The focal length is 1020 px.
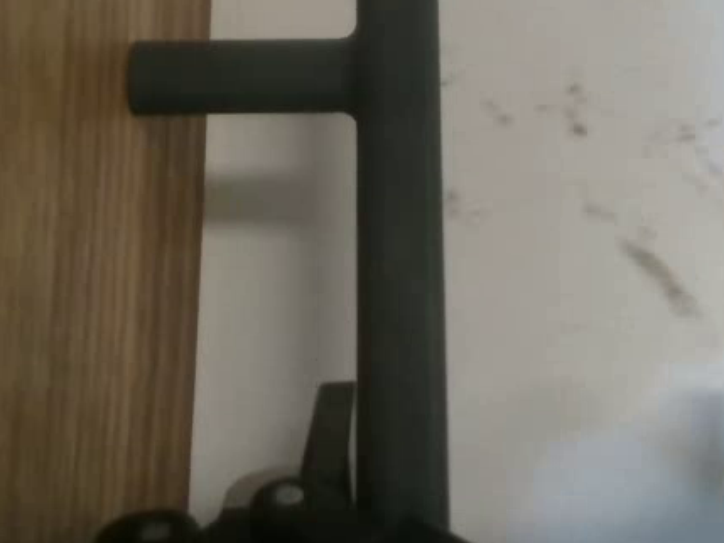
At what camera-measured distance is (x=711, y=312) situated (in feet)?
0.745

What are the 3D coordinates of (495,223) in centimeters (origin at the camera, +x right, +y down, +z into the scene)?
(3.1, -1.1, 23.6)

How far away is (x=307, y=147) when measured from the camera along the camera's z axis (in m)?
0.245

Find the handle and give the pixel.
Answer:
[402, 243]

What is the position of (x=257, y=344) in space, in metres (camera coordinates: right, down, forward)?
(-0.024, 0.017, 0.236)

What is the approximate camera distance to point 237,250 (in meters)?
0.242

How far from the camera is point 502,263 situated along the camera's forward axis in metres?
0.234

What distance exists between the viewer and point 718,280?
0.228 m

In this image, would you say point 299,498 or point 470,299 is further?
point 470,299

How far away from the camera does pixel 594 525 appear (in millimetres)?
221

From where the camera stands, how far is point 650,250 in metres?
0.231

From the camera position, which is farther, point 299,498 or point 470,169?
point 470,169

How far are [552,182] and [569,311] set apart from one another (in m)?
0.031

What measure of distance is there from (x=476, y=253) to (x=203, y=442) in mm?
75

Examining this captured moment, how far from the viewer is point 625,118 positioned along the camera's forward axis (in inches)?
9.38

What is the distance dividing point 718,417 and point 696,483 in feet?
0.049

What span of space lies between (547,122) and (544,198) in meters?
0.019
